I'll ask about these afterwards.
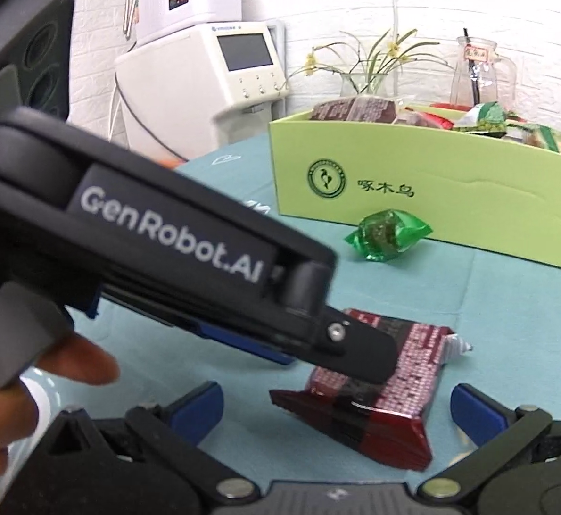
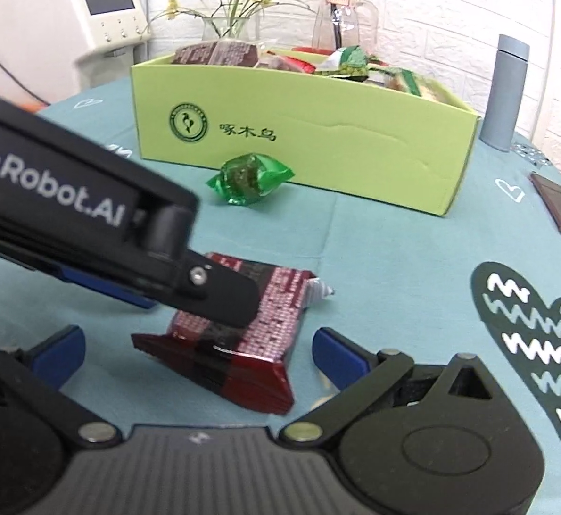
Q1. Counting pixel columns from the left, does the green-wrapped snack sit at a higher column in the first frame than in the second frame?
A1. Yes.

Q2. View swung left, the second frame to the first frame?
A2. Yes.

